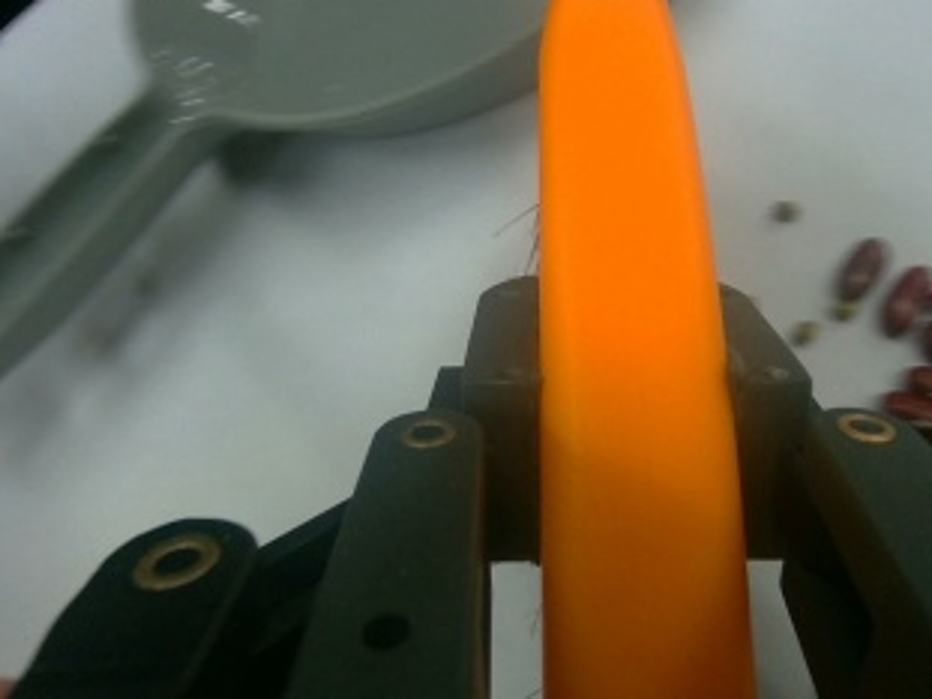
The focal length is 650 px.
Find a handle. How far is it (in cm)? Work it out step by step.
Position in the image: (58, 244)
Edge pixels: (22, 215), (92, 285)
Apparent size = √((92 − 22)² + (285 − 215)²) = 99 px
True size ≈ 2.7 cm
Depth = focal length × true size / apparent size = 650 × 2.7 / 99 = 17.7 cm
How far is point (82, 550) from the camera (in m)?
0.171
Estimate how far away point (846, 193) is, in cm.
14.9
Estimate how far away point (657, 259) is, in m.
0.069
